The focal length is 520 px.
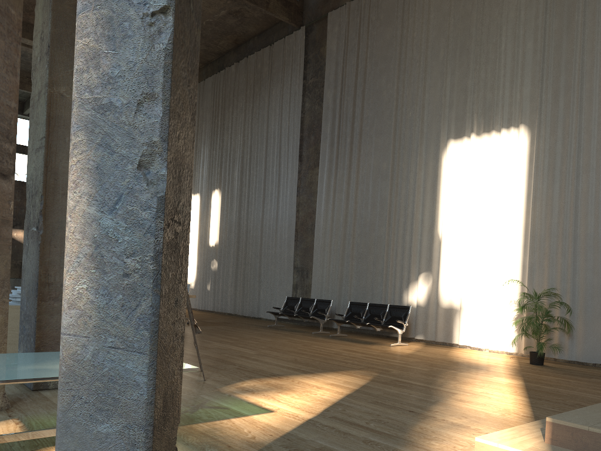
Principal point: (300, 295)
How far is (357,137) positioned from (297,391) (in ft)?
30.7

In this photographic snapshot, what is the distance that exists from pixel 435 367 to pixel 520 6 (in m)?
7.39

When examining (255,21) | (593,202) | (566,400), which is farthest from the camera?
(255,21)

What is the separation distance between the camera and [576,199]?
9057 mm

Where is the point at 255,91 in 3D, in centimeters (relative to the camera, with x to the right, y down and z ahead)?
(-149, -666, 1686)

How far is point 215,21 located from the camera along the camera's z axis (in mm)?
16336

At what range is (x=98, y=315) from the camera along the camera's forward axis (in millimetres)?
1657

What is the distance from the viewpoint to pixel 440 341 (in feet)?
36.4

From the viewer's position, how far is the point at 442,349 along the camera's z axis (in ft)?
34.1

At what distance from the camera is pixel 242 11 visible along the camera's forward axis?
15655 mm

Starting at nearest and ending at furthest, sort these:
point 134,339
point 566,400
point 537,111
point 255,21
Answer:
point 134,339, point 566,400, point 537,111, point 255,21

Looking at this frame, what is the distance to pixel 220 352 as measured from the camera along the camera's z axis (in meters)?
8.16

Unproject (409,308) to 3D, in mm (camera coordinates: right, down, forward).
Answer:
(2294, 280, 10866)

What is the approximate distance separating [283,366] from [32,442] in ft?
13.1

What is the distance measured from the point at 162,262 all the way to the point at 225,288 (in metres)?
16.2

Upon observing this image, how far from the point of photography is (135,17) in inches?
64.5

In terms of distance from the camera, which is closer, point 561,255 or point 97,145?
point 97,145

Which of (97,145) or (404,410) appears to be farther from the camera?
(404,410)

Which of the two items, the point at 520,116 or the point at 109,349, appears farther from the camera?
the point at 520,116

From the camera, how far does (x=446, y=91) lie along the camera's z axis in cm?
1123

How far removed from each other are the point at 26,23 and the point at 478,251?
16.4 metres

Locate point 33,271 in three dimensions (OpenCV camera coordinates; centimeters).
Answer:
(-250, -23, 483)

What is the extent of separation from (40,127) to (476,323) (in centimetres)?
853
